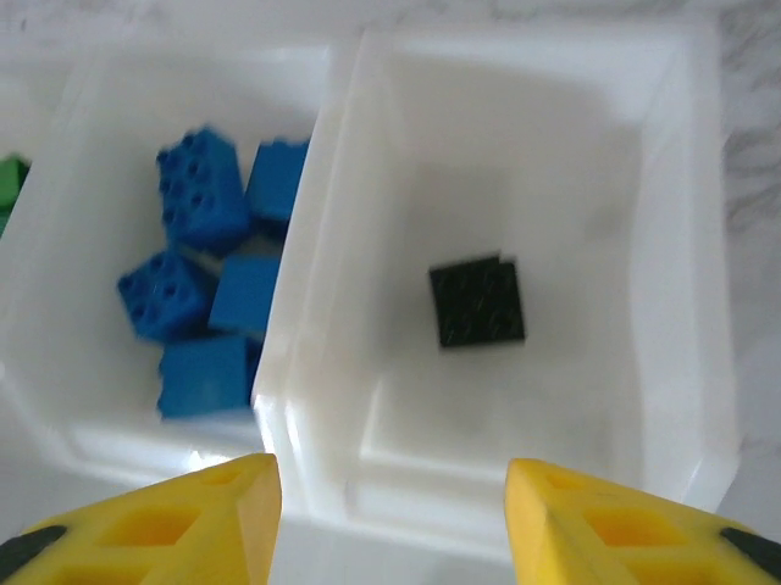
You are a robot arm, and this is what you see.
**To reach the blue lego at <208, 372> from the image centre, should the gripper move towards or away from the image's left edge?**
Towards

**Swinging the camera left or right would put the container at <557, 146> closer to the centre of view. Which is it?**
Right

